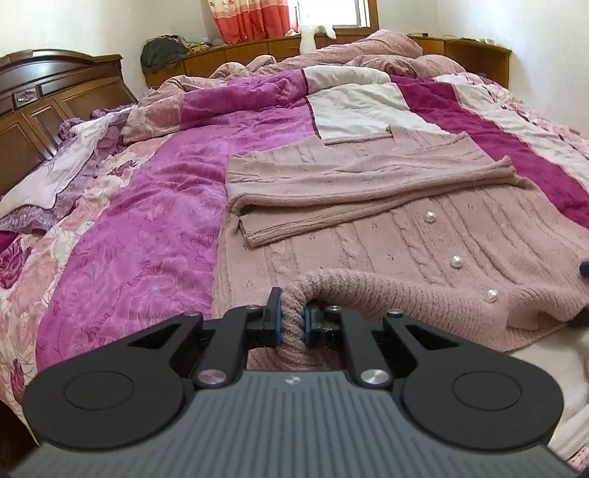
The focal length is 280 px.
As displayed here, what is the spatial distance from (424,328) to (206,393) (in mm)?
72

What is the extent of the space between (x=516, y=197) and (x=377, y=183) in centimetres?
21.2

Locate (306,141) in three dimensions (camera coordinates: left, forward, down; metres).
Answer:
(-0.022, 0.497, -0.169)

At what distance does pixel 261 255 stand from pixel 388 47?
1251 mm

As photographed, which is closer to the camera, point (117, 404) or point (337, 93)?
point (117, 404)

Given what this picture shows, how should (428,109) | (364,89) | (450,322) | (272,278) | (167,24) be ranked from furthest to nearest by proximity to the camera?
1. (167,24)
2. (364,89)
3. (428,109)
4. (272,278)
5. (450,322)

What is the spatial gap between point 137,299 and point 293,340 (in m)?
0.202

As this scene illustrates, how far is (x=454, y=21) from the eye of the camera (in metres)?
1.795

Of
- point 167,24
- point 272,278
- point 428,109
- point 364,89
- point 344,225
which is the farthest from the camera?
point 167,24

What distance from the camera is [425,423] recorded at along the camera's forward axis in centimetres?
4.1

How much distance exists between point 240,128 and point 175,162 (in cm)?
19.8

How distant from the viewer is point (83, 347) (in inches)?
7.60

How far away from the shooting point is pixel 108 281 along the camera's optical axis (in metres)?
0.265

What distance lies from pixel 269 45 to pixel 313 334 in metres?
2.545

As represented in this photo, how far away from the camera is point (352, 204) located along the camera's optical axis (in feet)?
1.011

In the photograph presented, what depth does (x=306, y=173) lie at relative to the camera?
0.399 metres

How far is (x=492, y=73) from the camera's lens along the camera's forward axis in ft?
5.214

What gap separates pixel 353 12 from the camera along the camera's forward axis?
218.0 cm

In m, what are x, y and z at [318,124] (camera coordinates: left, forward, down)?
(-0.056, 0.591, -0.242)

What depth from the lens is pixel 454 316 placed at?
0.138 metres

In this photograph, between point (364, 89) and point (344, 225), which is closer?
point (344, 225)

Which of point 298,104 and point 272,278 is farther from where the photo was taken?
point 298,104

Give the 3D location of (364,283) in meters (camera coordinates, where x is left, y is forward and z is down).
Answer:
(-0.038, 0.143, 0.028)
